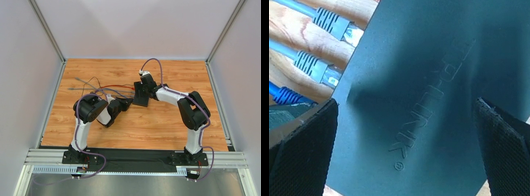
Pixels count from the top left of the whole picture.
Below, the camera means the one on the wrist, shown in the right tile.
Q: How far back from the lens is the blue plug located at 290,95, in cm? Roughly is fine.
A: approximately 18cm
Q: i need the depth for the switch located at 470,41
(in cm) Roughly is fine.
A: approximately 14cm
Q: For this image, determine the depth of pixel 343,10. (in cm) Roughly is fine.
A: approximately 18cm
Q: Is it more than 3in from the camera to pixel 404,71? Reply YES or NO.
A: YES
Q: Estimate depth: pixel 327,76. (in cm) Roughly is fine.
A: approximately 17cm
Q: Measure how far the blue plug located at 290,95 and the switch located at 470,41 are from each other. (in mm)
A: approximately 115mm
